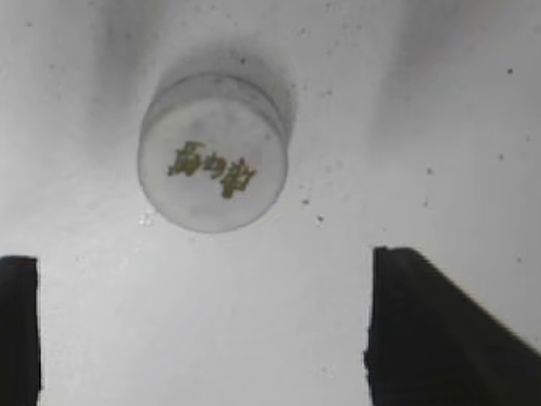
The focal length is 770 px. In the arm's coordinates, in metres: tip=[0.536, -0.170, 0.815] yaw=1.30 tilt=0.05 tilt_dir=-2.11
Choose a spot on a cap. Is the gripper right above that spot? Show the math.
Cap: at (214, 162)
Spot straight below the gripper: (213, 205)
Gap right in the image ≈ 0.000 m
Gap up in the image ≈ 0.009 m
Image right, in the arm's axes = (cos(yaw), sin(yaw)) = (cos(1.30), sin(1.30)) = (0.267, 0.964)
Image up, in the arm's axes = (-sin(yaw), cos(yaw)) = (-0.964, 0.267)
Move = gap right * image right + gap up * image up = 0.000 * (0.267, 0.964) + 0.009 * (-0.964, 0.267) = (-0.009, 0.002) m
Goal = tip + move = (0.536, -0.170) + (-0.009, 0.002) = (0.527, -0.168) m
Distance to move = sqrt((-0.009)^2 + 0.002^2) = 0.009 m
Lined up (within 0.02 m)? 0.009 < 0.02, so yes
